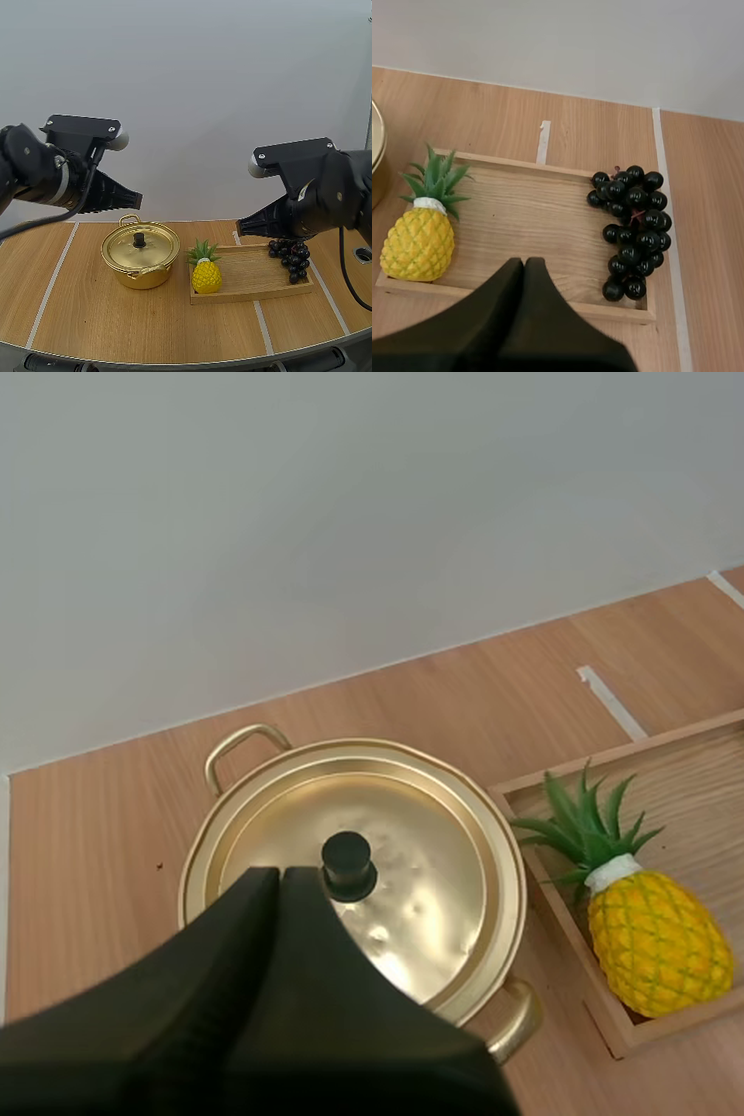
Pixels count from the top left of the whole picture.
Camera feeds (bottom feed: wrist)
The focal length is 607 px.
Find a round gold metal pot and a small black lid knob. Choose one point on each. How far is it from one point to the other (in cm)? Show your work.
Round gold metal pot: at (439, 837), depth: about 31.3 cm
Small black lid knob: at (348, 863), depth: about 27.7 cm
Gap in the image plane: about 4.8 cm
Depth gap = 31.3 - 27.7 = 3.6 cm
Total distance = sqrt(gap in the image plane^2 + depth gap^2) = sqrt(4.8^2 + 3.6^2) = 6.0 cm
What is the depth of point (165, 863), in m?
0.396
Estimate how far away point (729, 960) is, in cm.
27.5
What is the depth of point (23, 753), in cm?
44.4
